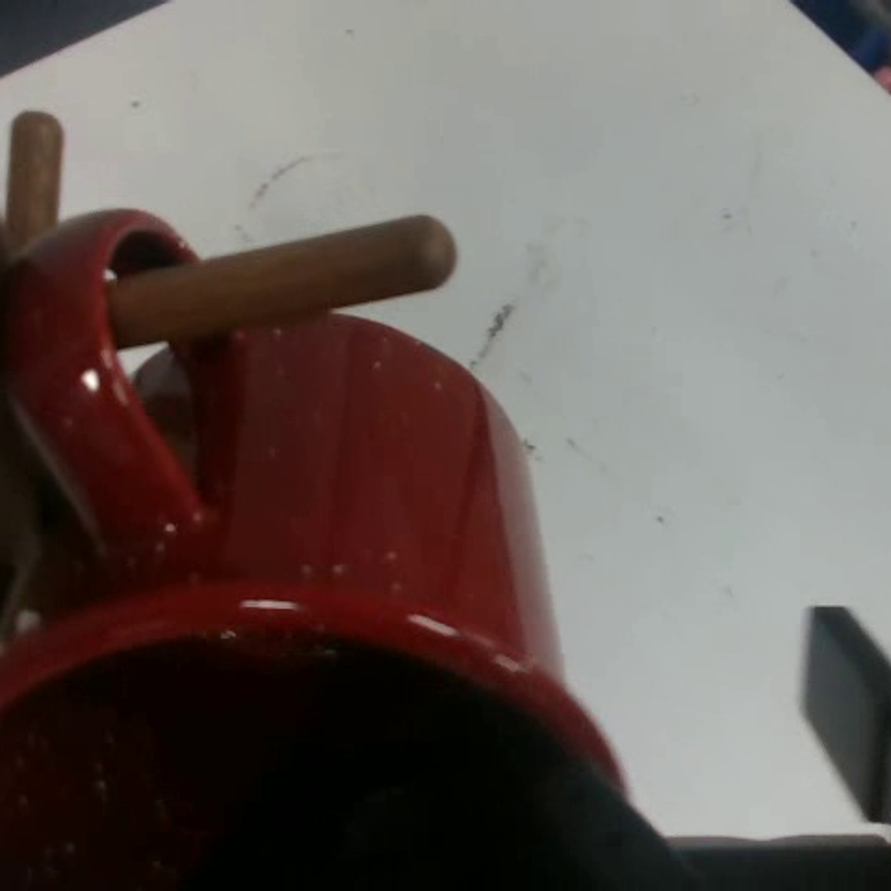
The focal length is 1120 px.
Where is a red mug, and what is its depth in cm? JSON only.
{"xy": [344, 502], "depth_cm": 15.8}
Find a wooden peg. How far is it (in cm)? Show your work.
Position in the image: (281, 277)
Opposite edges: (112, 320), (455, 248)
Span in pixels = √((455 - 112)² + (320 - 248)²) = 350 px
Actual span ≈ 4.6 cm
Distance = focal length × actual span / span in pixels = 1120 × 4.6 / 350 = 14.7 cm
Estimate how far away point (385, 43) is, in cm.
54.7
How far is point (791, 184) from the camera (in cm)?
56.8
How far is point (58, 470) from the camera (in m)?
0.145
